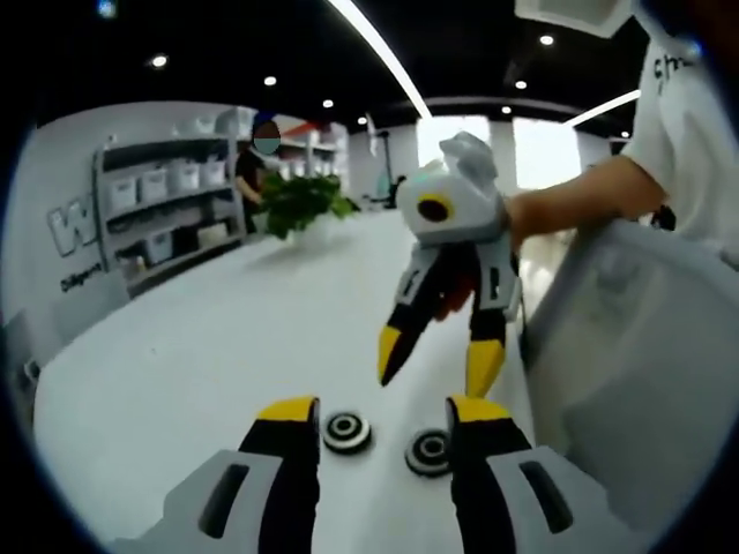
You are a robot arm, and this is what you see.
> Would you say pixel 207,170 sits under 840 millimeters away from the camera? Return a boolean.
False
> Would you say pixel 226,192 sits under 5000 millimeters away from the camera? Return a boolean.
True
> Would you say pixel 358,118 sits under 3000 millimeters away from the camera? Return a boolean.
False
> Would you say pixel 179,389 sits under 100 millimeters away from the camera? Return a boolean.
False
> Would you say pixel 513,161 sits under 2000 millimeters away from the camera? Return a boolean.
False
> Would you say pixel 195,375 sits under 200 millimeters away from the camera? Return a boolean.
False
